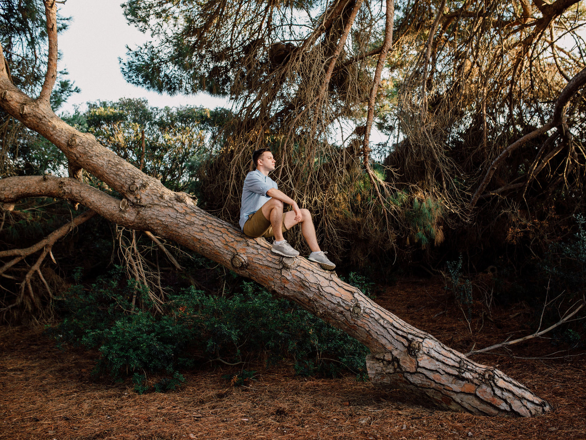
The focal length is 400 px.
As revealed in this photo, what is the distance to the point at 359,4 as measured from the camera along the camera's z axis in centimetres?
471

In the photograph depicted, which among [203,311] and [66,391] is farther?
[203,311]

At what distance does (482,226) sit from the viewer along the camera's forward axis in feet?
21.8

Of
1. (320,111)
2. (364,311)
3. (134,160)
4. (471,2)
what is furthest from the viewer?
(134,160)

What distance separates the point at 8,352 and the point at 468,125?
7.71 metres

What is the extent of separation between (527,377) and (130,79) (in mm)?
7113

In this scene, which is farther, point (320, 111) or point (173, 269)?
point (173, 269)

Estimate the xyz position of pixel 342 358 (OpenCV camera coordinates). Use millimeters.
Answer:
(566, 1564, 4529)

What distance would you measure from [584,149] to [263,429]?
589 cm

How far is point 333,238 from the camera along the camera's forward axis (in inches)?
240

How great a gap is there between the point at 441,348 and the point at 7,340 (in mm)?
6435

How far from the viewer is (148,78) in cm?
642

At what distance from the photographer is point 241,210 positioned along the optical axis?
4.05 metres

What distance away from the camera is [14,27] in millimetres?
6061

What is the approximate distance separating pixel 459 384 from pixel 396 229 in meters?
3.42

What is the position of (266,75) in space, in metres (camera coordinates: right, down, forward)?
(-0.35, -1.93, 5.40)

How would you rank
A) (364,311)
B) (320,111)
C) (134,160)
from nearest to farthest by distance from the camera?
(364,311) → (320,111) → (134,160)

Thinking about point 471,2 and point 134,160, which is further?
point 134,160

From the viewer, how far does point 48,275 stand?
7172 mm

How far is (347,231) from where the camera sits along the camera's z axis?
229 inches

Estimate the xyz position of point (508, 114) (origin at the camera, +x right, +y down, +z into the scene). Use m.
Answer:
(3.34, -1.63, 6.16)

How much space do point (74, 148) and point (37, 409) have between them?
2606 mm

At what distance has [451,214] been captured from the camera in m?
6.61
